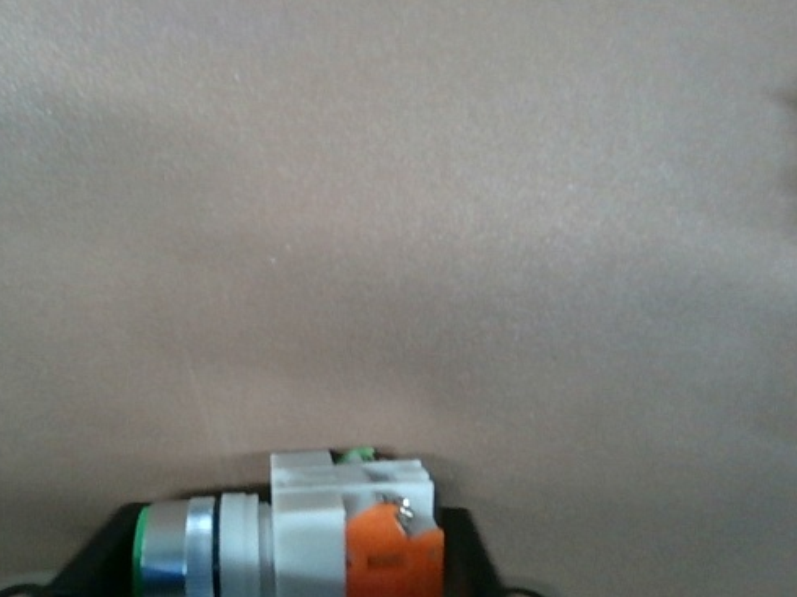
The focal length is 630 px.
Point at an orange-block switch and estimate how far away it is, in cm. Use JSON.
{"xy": [392, 571], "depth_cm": 12.3}
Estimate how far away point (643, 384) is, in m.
0.15
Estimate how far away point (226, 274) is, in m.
0.14
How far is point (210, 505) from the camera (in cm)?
13.3
